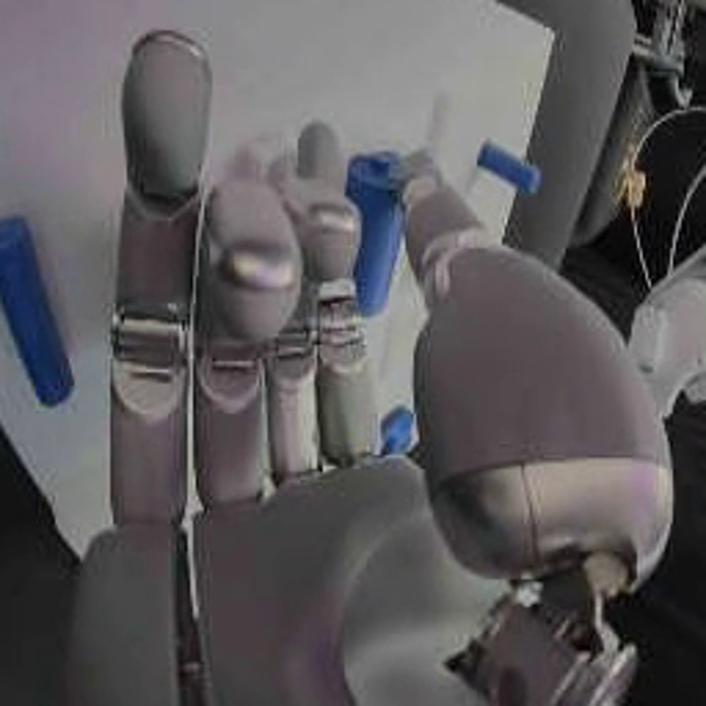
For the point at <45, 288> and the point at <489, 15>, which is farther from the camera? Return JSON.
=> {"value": "point at <489, 15>"}
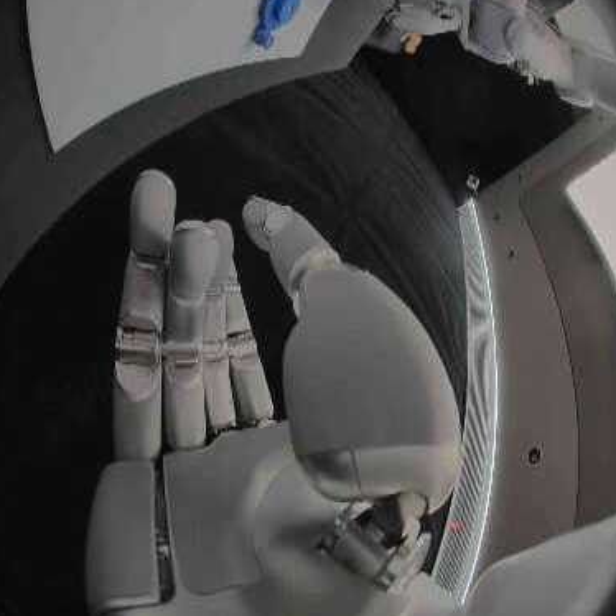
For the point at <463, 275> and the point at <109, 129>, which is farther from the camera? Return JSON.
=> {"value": "point at <463, 275>"}
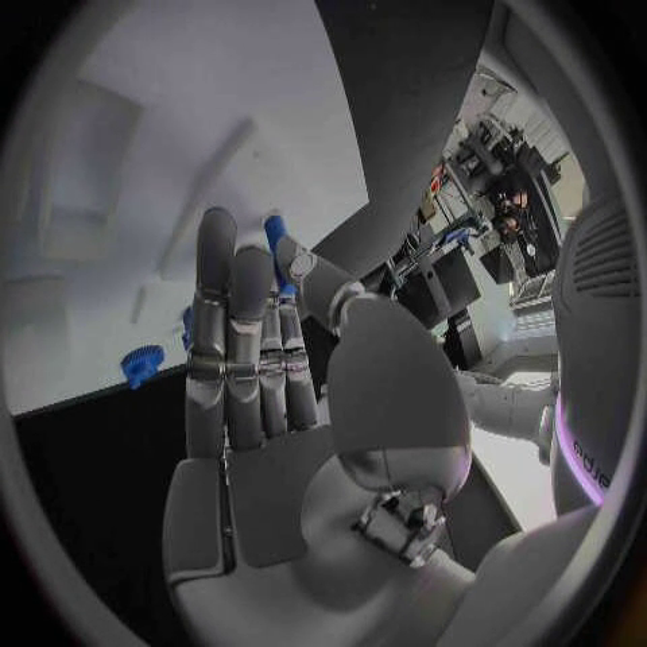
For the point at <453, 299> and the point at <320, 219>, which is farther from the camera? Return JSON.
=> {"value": "point at <453, 299>"}
